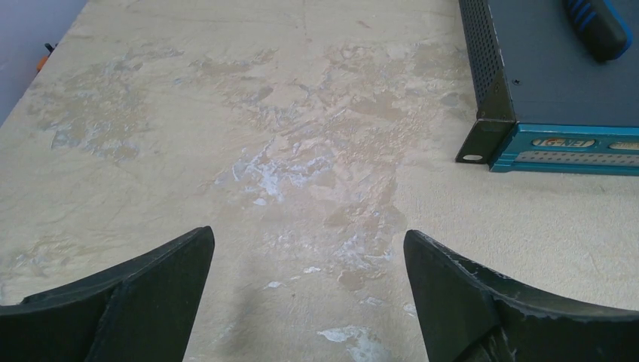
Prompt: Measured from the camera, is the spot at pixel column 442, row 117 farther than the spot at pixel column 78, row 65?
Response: no

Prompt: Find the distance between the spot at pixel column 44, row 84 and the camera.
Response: 27.4cm

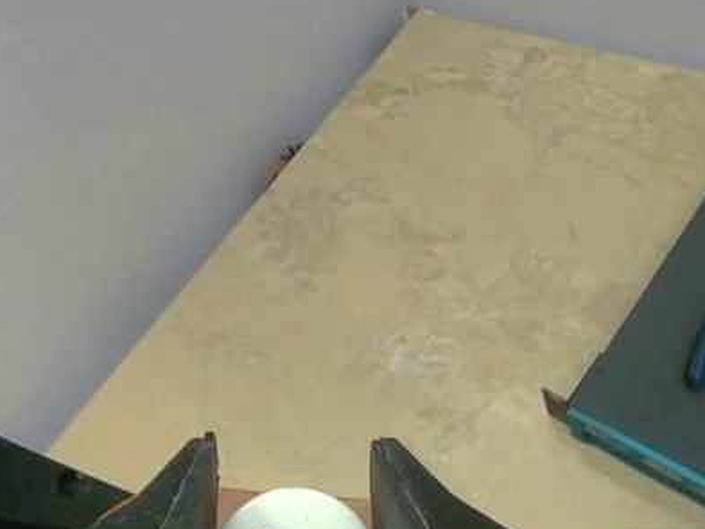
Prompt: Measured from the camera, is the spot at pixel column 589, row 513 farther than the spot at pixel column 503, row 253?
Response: no

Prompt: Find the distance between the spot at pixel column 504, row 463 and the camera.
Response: 53.5cm

